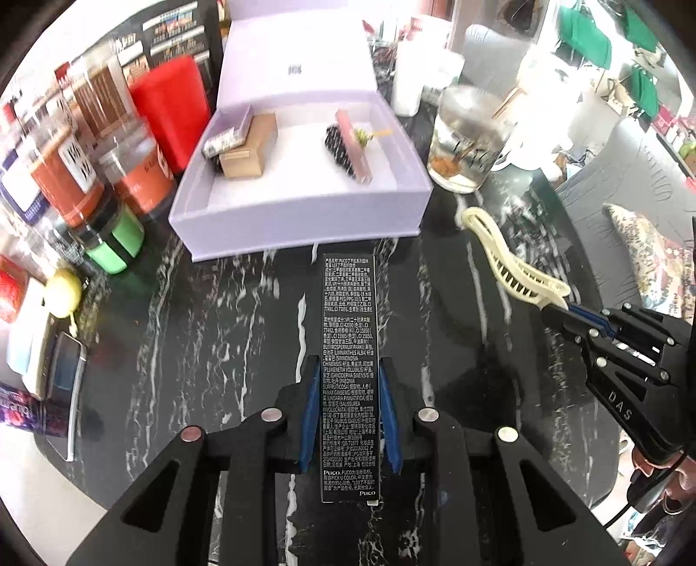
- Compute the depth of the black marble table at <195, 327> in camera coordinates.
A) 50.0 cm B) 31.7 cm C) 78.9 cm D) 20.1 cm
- D
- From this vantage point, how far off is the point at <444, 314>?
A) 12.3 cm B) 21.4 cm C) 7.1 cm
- B
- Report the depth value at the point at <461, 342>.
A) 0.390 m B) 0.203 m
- B
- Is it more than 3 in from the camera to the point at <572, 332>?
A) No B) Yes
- B
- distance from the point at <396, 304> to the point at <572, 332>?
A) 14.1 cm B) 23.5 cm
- A
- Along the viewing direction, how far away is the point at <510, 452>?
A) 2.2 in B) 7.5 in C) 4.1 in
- A
